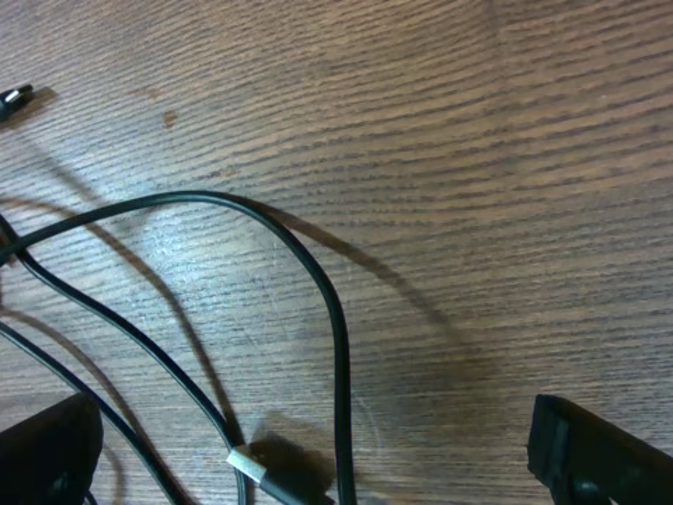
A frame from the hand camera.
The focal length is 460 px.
How far is it, along the gripper's heading, from the fingertips to the small plug @ (13, 98) in cm? Answer in JSON. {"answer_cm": 9.1}
Quick one: lateral offset from the jaws to the small plug @ (13, 98) in cm? Answer in JSON. Count right as positive. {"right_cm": -10.8}
